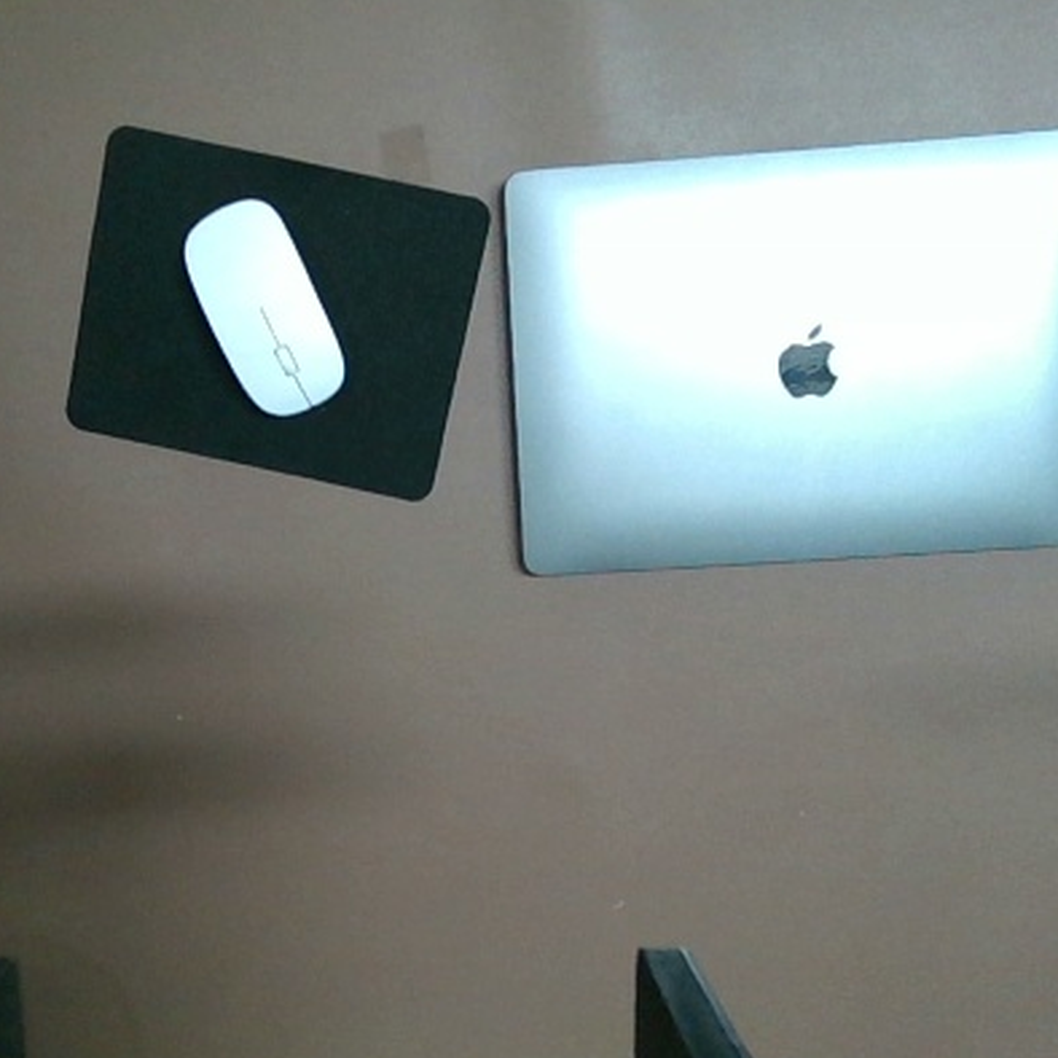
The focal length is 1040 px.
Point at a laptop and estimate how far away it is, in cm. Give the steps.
Location: (788, 355)
Endpoints: (804, 150), (828, 557)
Apparent size = sqrt((828 - 804)^2 + (557 - 150)^2) = 408 px
True size ≈ 21.0 cm
Distance from the camera = focal length * true size / apparent size = 1040 * 21.0 / 408 = 53.5 cm
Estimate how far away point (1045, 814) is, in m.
0.583
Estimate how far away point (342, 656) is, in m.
0.590
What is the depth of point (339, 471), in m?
0.571
